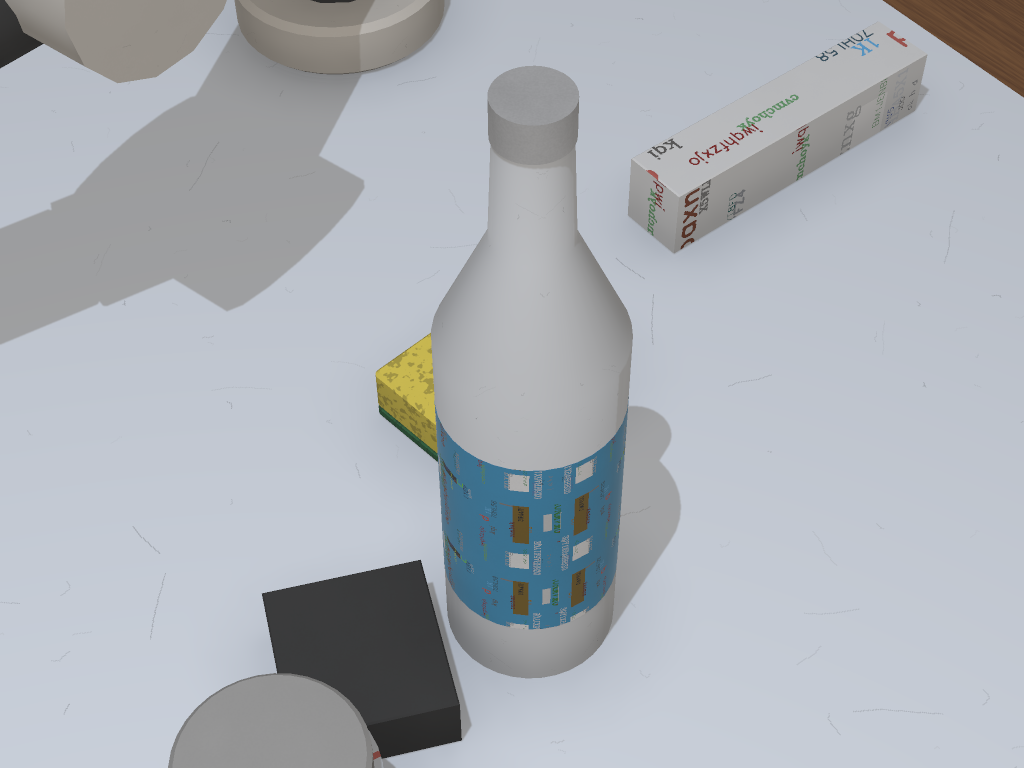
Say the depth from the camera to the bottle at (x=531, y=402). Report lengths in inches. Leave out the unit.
25
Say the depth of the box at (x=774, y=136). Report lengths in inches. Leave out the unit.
37
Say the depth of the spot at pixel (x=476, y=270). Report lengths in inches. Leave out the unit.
25
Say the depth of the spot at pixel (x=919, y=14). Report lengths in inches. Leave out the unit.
102
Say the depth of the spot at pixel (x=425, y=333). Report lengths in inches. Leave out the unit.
36
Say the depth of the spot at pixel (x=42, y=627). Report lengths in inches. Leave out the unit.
31
